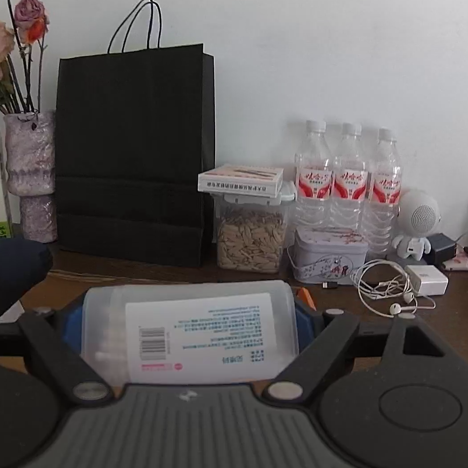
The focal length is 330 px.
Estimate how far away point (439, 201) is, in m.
0.486
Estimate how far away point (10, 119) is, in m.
0.491
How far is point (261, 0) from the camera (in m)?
0.465
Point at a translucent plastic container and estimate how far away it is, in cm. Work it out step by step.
Position in the image: (251, 226)
Endpoints: (215, 226), (287, 226)
Size in pixels = 287 - 215 = 72 px
Actual size ≈ 10.3 cm
Distance from the camera = focal length · actual size / size in pixels = 330 · 10.3 / 72 = 47.2 cm
